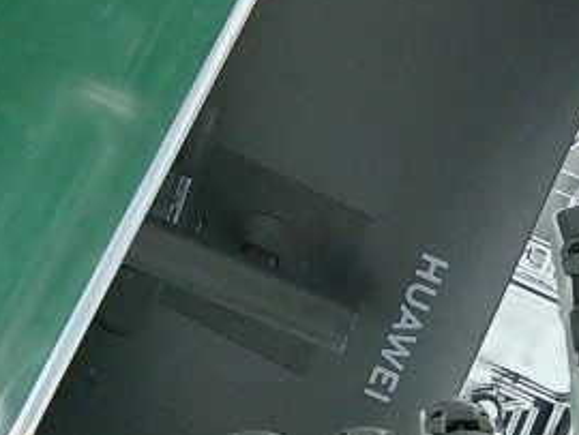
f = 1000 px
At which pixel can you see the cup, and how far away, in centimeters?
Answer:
I don't see any cup in this image.
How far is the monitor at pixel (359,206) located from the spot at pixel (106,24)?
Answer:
I'd say 45.2cm.
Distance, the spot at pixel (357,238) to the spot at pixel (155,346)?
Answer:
About 17.4cm.
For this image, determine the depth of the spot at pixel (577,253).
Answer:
The depth is 20.7cm.
